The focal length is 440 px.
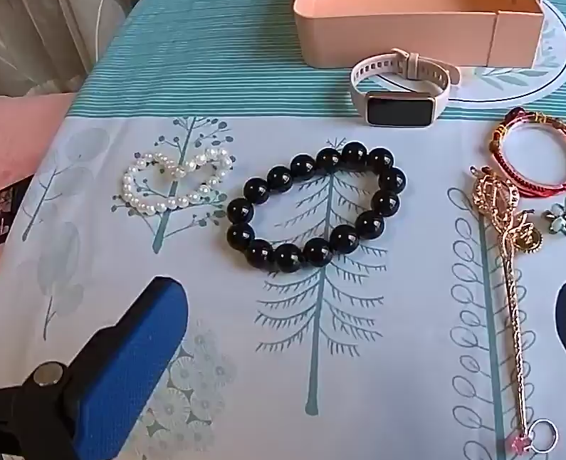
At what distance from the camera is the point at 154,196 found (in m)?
0.28

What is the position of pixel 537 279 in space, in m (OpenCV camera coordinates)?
(0.128, 0.030, 0.197)

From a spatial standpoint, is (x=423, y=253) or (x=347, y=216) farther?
(x=347, y=216)

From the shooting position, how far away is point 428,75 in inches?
10.85

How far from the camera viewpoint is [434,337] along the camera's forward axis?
0.648ft

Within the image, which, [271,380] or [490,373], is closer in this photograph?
[490,373]

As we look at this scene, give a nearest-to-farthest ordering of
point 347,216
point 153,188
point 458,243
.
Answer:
1. point 458,243
2. point 347,216
3. point 153,188

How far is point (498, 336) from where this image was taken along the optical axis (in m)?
0.19

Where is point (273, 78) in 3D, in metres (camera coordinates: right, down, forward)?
(-0.009, -0.111, 0.311)

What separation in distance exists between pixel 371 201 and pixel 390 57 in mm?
117

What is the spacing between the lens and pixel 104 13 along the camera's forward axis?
1.08 meters

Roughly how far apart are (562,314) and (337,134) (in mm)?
197

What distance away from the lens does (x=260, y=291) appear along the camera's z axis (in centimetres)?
23.0

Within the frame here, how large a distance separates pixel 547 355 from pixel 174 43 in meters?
0.37

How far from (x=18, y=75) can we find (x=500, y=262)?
152.8 centimetres

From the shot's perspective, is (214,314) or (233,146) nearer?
(214,314)

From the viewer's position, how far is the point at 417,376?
0.19 meters

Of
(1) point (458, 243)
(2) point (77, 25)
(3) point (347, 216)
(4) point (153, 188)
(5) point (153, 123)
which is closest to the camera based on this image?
(1) point (458, 243)

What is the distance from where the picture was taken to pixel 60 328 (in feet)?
0.79

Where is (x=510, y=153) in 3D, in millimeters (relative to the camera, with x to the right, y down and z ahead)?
(138, -44, 238)

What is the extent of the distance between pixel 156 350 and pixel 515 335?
16.6 centimetres

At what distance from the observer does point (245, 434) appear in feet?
0.64

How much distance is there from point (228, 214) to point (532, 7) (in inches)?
9.99
